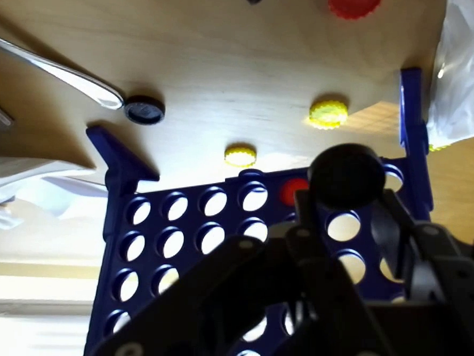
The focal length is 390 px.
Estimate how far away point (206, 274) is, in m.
0.10
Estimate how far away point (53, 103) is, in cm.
31.3
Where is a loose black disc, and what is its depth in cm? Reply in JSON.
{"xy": [145, 110], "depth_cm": 31.1}
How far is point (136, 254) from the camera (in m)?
0.34
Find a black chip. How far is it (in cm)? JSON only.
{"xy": [346, 176], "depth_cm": 17.0}
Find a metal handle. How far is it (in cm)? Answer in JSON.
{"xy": [73, 80], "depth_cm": 28.2}
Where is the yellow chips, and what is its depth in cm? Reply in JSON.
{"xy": [328, 114], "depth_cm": 32.0}
